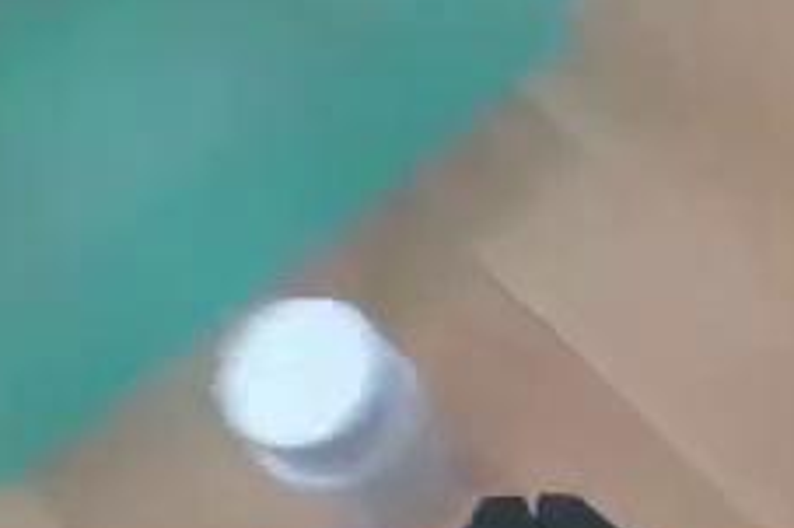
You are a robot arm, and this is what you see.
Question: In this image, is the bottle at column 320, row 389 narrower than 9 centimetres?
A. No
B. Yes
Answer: B

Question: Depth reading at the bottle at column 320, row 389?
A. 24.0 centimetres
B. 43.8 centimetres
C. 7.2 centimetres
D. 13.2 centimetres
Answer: A

